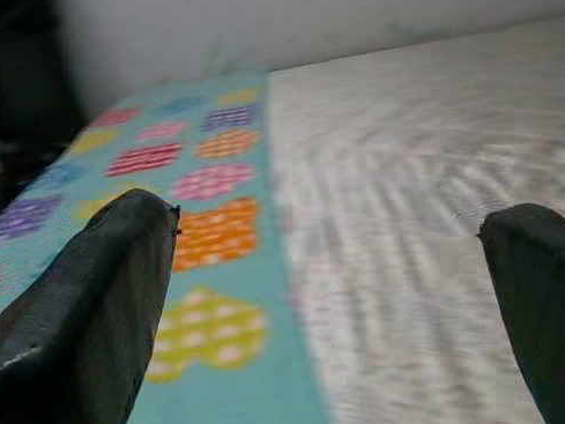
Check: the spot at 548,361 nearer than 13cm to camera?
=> yes
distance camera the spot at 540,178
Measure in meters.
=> That's 0.537m.
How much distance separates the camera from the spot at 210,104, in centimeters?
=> 110.2cm.
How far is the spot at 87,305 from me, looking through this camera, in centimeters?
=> Approximately 6.3cm.
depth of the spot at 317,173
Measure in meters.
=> Depth: 0.674m.
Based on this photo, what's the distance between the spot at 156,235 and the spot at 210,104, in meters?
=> It's about 1.054m.
